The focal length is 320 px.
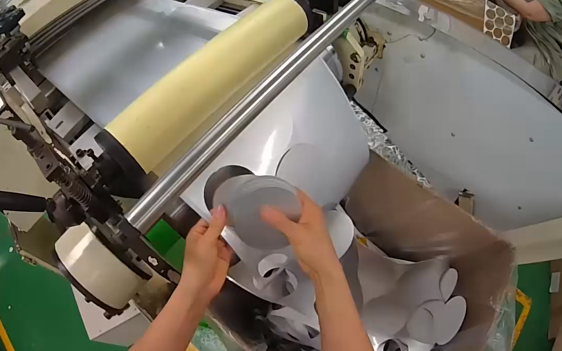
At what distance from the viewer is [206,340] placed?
3.849ft

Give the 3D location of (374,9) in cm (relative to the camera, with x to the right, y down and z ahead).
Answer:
(21.3, -35.4, 60.6)

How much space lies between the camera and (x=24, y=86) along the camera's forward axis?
31.8 centimetres

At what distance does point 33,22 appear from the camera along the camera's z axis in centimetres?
46.0

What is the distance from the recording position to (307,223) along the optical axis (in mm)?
396

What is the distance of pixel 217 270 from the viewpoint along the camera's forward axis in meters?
0.386

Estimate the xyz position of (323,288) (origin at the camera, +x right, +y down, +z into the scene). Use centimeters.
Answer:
(5.6, 13.9, 38.1)

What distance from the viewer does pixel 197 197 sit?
41.4cm

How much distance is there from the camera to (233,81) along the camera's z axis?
412mm

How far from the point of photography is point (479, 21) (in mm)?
1255

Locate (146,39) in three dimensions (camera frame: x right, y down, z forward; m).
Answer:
(-0.266, -0.286, 0.576)

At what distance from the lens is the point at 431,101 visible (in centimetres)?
67.2
